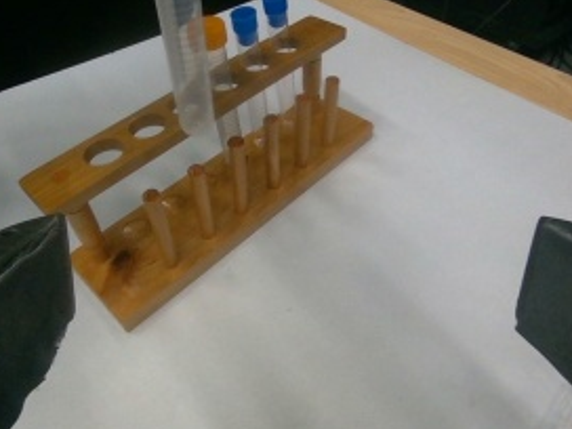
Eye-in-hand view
Prompt: How far is pixel column 45, row 268 from pixel column 507, row 36 (inches)? Leave out the unit.
Response: 66.1

Prompt: In this picture, how far from the camera is pixel column 560, row 5 (inches)? Leave out the unit.
Response: 56.5

Prompt: What's the range from the camera to pixel column 38, row 97 (inches)? Leave out the unit.
Response: 17.1

Prompt: Tell me how far into the scene pixel column 392, row 120 sits, measured from the camera. (in inches) Leave out the unit.
Response: 15.5

Prompt: Could you figure out which of pixel column 45, row 268 and pixel column 289, row 186 is farther away?
Response: pixel column 289, row 186

Prompt: Report the depth value at pixel column 507, row 36. (in inches) Leave out the unit.
Response: 58.1

